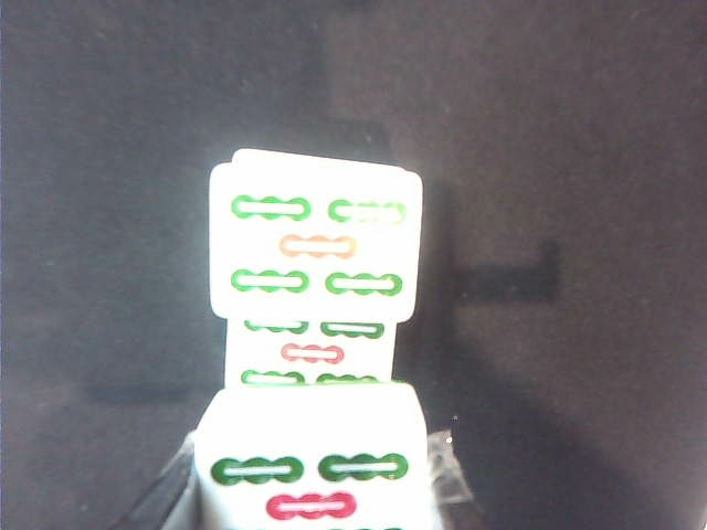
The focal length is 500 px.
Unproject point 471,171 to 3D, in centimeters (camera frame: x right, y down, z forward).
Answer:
(3.3, -2.9, 15.2)

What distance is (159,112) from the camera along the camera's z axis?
145 millimetres

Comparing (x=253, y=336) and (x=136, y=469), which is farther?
(x=136, y=469)

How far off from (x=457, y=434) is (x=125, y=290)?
0.115 m

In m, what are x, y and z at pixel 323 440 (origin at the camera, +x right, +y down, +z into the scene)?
(-0.008, 0.034, 0.099)

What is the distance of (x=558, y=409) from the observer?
0.167 m

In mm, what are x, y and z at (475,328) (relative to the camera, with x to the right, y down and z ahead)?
(36, 20, 160)

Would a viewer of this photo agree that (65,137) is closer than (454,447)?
Yes

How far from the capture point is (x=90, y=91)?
144 mm

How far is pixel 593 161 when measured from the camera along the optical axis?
6.03 inches

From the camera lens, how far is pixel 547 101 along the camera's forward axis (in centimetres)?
14.9

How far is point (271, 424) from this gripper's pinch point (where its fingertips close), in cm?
1.2

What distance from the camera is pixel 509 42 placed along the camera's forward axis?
0.146m

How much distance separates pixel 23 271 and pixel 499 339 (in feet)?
0.485

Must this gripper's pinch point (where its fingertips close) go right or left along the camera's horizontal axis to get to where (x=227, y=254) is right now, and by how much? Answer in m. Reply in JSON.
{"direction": "left", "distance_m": 0.021}

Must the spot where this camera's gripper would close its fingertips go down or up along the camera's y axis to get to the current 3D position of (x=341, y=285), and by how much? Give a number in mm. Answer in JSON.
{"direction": "up", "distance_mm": 34}

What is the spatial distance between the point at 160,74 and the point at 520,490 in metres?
0.174

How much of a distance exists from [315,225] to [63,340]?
9.9cm

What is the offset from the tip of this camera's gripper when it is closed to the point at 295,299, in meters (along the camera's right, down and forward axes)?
(-0.006, -0.030, 0.017)

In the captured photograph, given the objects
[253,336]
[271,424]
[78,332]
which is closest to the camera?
[271,424]

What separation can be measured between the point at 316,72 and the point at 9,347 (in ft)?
0.412

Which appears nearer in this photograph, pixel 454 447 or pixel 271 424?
pixel 271 424

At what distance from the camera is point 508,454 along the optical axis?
0.169 metres

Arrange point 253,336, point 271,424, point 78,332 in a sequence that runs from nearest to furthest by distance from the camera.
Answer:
point 271,424 < point 253,336 < point 78,332

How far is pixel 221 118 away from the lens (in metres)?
0.146

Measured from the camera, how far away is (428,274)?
0.156m

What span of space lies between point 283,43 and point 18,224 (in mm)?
95
